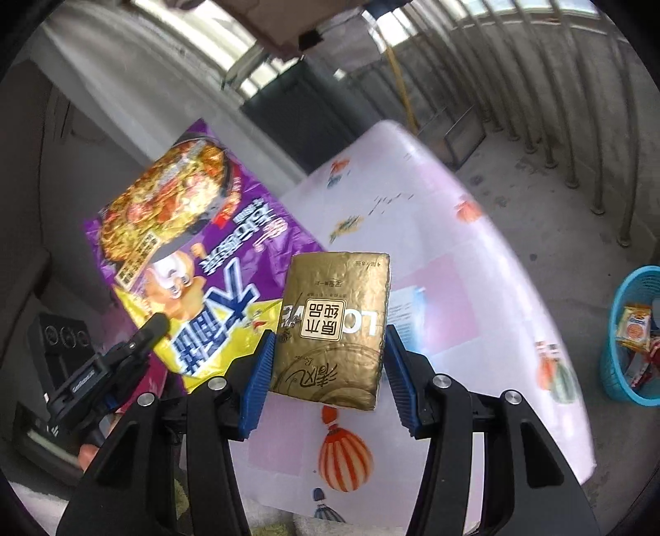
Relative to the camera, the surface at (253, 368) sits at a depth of 8.5 cm.
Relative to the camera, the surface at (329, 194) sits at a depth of 53.7 cm.
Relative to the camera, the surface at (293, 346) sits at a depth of 10.6 cm.
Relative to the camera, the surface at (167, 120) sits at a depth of 69.1 cm.
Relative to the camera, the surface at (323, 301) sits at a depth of 11.0 cm.
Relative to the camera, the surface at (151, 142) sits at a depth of 67.6 cm.
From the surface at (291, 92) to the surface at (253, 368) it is 93.9 cm.
